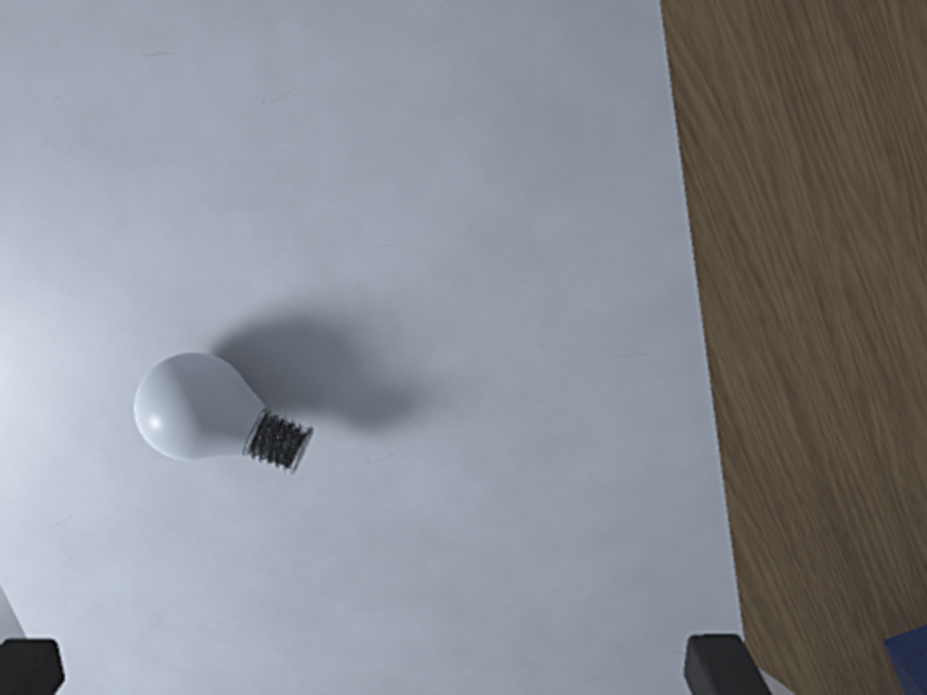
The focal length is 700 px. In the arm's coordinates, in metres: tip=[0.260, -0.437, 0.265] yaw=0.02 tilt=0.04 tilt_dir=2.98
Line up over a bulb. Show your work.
Bulb: pixel (212, 415)
Where the gripper would land: (455, 264)
Gap right in the image ≈ -0.109 m
Gap up in the image ≈ -0.062 m
Image right, in the arm's axes = (cos(yaw), sin(yaw)) = (cos(0.02), sin(0.02)) = (1.000, 0.020)
Image up, in the arm's axes = (-sin(yaw), cos(yaw)) = (-0.020, 1.000)
Move = gap right × image right + gap up × image up = -0.109 × (1.000, 0.020) + (-0.062) × (-0.020, 1.000) = (-0.108, -0.064) m
New position = tip + move = (0.260, -0.437) + (-0.108, -0.064) = (0.152, -0.501) m
Distance to move = √((-0.108)² + (-0.064)²) = 0.126 m
Lined up before moving (within 0.02 m)? 0.126 ≥ 0.02, so no
